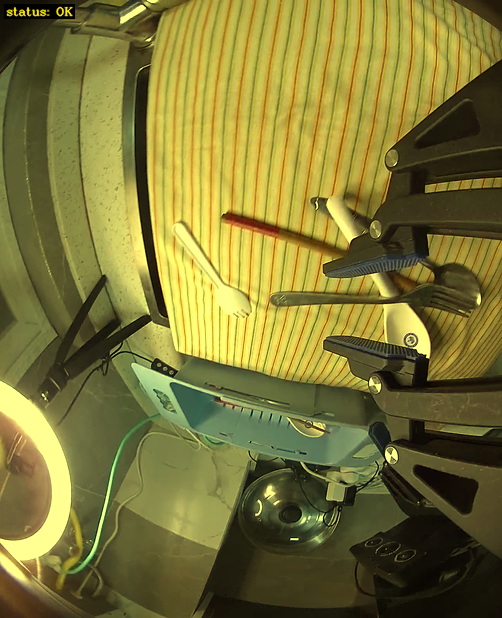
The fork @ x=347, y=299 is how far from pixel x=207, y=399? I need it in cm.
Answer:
32cm.
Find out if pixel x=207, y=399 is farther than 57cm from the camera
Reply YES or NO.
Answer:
NO.
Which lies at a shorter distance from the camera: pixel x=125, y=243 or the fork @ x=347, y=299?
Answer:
The fork @ x=347, y=299.
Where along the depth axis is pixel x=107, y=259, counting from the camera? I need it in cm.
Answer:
29cm.
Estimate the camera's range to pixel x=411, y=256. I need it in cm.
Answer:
7cm.
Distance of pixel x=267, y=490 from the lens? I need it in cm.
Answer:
57cm.
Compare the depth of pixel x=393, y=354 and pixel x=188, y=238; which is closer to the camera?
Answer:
Pixel x=393, y=354.
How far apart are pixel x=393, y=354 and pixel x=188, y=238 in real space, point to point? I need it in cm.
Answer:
18cm.
